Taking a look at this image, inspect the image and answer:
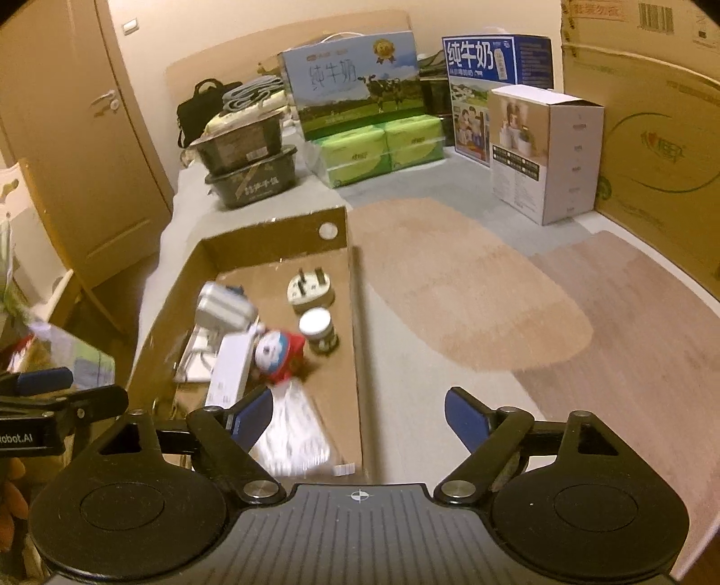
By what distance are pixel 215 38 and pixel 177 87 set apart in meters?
0.32

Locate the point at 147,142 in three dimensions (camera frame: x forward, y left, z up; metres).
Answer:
(1.342, 1.109, 0.884)

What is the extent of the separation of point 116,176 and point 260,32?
3.514 ft

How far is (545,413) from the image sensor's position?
9.37 inches

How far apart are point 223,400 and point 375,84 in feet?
2.07

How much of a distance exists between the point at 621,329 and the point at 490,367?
0.528 feet

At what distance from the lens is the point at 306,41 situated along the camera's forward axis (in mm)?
1263

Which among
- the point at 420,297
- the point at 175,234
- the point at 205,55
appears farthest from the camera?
the point at 205,55

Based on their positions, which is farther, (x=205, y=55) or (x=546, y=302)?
(x=205, y=55)

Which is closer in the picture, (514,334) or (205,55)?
(514,334)

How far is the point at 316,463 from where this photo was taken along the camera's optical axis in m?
0.22

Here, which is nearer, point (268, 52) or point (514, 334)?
point (514, 334)

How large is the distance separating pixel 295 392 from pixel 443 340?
0.15m

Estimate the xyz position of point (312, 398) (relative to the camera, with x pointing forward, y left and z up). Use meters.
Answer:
(0.293, 0.042, -0.078)

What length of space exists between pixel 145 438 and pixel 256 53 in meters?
1.79

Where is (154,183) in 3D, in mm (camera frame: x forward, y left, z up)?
(1495, 1119, 695)

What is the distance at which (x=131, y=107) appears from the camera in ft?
3.89

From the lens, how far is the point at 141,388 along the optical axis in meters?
0.26

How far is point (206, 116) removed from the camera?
4.142 feet

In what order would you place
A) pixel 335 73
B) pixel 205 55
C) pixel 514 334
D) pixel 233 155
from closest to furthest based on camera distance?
1. pixel 514 334
2. pixel 335 73
3. pixel 233 155
4. pixel 205 55

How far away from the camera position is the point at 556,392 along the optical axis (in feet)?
0.81

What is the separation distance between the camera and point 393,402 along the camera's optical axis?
0.28 metres

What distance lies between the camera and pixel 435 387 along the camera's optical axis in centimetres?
28.0
